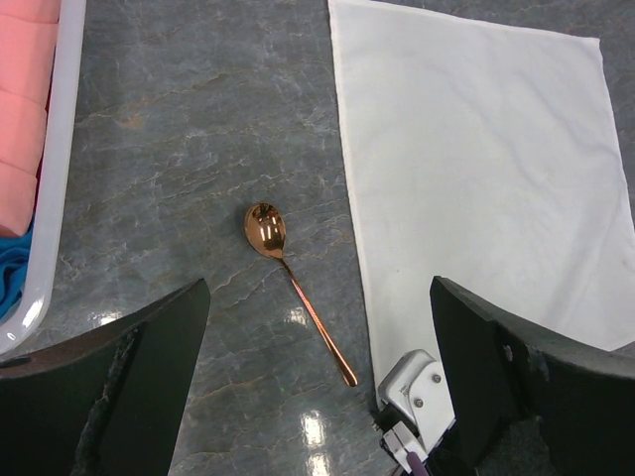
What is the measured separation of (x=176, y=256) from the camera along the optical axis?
0.36m

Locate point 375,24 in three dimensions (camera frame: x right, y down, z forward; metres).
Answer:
(0.064, -0.263, 0.472)

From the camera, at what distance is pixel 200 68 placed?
387 mm

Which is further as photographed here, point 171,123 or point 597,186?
point 597,186

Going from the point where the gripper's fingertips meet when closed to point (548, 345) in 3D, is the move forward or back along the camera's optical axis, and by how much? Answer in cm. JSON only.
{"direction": "back", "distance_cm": 6.7}

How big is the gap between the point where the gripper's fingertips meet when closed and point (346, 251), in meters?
0.27

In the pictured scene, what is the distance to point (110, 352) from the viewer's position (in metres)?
0.08

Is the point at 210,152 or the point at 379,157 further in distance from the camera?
the point at 379,157

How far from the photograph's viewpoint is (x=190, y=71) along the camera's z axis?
15.06 inches

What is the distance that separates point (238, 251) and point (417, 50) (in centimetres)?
34.2

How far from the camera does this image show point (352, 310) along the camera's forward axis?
41.3cm

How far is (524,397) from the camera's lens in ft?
0.26

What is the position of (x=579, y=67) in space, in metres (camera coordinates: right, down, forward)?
(0.404, -0.270, 0.605)

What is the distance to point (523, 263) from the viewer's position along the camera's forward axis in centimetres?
50.9

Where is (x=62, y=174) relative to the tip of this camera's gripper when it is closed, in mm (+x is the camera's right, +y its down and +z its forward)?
(-163, -60, 93)

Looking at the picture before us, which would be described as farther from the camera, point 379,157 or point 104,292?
point 379,157

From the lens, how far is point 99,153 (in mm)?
344

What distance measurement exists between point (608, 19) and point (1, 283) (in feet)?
2.93

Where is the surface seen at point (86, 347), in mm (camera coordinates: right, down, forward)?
(-51, 24, 84)

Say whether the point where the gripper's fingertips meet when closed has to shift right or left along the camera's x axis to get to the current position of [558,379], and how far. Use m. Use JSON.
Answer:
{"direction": "right", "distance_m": 0.043}

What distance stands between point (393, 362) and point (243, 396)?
0.534 feet

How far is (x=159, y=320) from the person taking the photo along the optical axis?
10.5 centimetres

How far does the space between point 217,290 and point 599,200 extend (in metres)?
0.57

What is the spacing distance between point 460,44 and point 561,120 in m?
0.20

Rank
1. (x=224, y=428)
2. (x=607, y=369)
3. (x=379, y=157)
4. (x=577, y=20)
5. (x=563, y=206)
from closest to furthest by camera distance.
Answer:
(x=607, y=369) < (x=224, y=428) < (x=379, y=157) < (x=563, y=206) < (x=577, y=20)

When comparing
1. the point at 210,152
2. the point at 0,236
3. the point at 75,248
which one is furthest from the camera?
the point at 210,152

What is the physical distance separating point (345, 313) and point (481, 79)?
1.216ft
